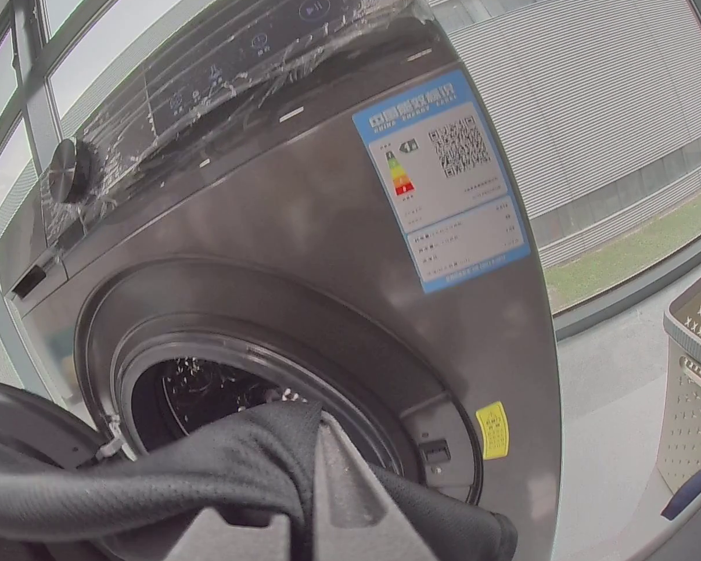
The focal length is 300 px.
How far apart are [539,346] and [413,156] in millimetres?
141

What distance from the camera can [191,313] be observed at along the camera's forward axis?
22.2cm

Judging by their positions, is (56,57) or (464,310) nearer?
(464,310)

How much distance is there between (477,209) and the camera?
16.1 centimetres

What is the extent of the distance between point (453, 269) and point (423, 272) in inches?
0.68

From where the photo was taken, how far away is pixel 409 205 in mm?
164

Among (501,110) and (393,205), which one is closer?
(393,205)

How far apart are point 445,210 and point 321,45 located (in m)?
0.11

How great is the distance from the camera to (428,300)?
0.592 feet

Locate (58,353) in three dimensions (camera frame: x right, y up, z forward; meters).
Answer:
(-0.367, -0.107, 0.273)

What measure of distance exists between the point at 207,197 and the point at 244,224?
1.28 inches

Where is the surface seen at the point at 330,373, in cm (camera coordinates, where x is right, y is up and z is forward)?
(-1.4, -6.8, 21.8)

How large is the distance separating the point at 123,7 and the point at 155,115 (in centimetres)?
149.4

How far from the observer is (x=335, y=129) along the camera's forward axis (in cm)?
15.5

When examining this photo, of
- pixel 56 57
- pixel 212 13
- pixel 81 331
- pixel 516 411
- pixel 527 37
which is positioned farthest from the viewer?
pixel 56 57

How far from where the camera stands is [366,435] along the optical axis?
0.740 ft

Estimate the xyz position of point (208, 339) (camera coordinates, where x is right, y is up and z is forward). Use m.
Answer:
(-0.112, -0.049, 0.222)

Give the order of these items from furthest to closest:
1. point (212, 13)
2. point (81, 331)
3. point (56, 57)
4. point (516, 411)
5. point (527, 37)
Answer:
1. point (56, 57)
2. point (527, 37)
3. point (81, 331)
4. point (516, 411)
5. point (212, 13)

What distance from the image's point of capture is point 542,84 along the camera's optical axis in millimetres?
724

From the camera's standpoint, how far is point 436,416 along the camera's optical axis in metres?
0.21

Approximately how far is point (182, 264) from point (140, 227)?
4.5 cm

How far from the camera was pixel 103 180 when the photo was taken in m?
0.17

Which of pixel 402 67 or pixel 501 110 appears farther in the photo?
pixel 501 110
